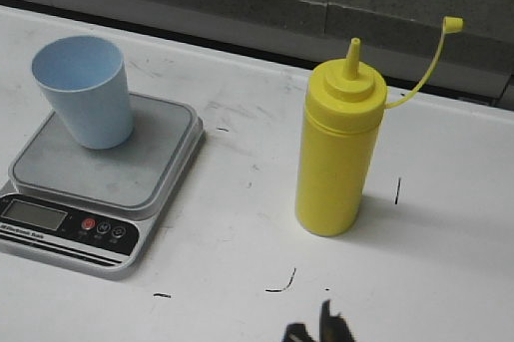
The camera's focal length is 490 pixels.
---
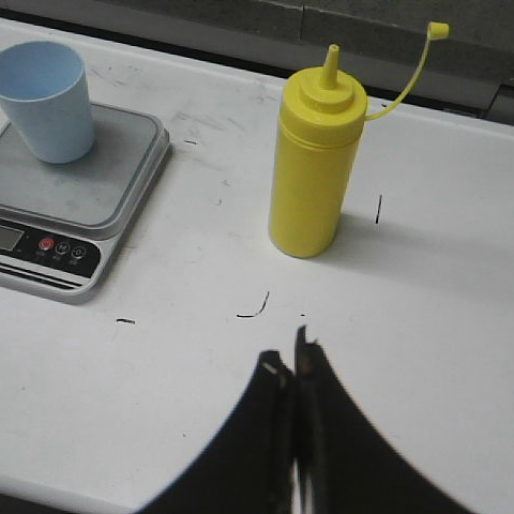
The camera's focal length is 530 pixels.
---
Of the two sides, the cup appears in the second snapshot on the left.
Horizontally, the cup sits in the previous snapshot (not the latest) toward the left.
